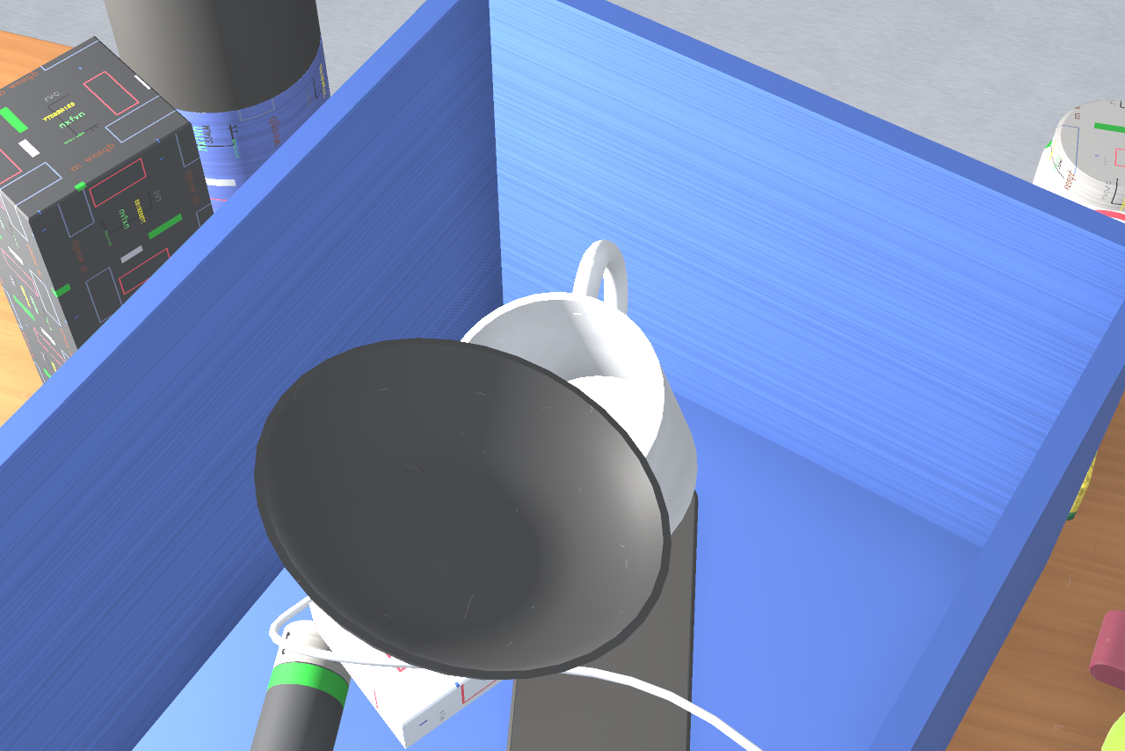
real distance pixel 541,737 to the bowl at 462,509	155 millimetres.
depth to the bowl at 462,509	614 millimetres.
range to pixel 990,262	653 millimetres.
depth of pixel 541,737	725 millimetres.
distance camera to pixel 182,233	719 millimetres.
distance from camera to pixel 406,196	723 millimetres.
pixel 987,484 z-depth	752 millimetres.
